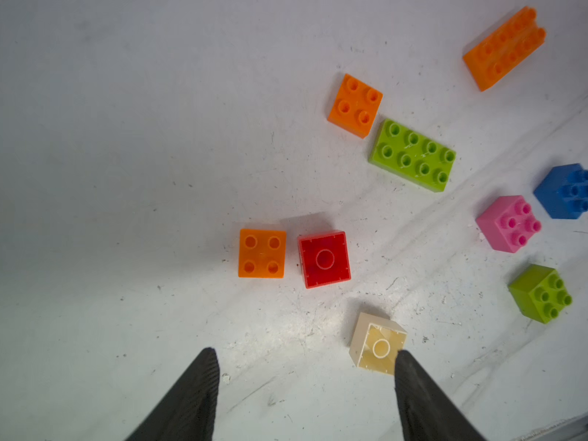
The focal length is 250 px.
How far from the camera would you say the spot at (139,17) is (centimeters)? That's 16.6 centimeters.
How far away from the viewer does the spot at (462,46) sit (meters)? It's 0.190 meters away.
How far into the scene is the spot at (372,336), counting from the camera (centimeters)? 17.1 centimeters from the camera.
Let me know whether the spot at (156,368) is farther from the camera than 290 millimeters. no
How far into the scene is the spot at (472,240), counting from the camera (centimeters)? 20.0 centimeters from the camera.
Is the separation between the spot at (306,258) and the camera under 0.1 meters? no
